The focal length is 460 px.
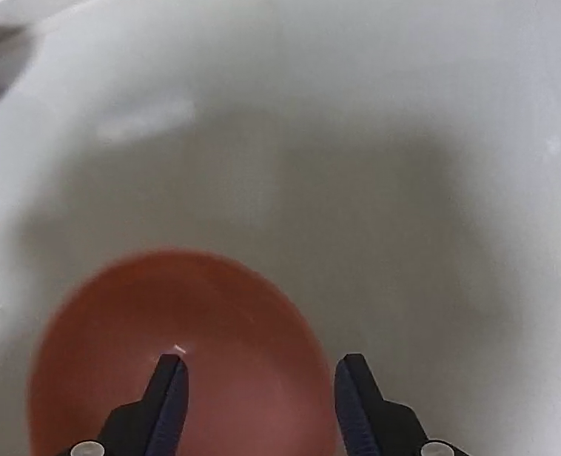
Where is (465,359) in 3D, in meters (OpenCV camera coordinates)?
(0.086, 0.060, 0.192)

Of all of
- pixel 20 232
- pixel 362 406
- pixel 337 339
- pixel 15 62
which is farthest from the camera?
pixel 15 62

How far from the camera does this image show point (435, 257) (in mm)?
216

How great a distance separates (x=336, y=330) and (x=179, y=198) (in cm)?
11.2

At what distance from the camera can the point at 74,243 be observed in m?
0.244

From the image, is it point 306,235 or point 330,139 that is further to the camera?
point 330,139

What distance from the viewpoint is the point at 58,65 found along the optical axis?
31.9 centimetres

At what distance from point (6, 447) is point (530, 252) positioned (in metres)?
0.297

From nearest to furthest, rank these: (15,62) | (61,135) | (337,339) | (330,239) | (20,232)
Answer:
(337,339) → (330,239) → (20,232) → (61,135) → (15,62)

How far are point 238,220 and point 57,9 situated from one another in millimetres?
295

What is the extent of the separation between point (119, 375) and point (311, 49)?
232mm

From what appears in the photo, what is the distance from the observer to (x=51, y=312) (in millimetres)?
226

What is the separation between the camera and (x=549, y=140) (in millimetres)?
239

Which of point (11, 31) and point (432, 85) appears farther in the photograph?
point (11, 31)

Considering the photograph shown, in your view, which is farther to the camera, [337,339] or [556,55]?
[556,55]

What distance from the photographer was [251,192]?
244 mm

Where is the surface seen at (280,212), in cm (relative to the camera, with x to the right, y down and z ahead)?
(0.0, -0.8, 23.6)

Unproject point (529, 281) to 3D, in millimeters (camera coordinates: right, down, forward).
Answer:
(125, 26, 204)

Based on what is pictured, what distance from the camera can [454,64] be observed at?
272 mm

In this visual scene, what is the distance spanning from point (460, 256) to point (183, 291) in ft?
0.447

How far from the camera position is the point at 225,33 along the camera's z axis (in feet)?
1.005

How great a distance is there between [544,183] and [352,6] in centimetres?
18.5

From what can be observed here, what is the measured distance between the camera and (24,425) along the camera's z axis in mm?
199
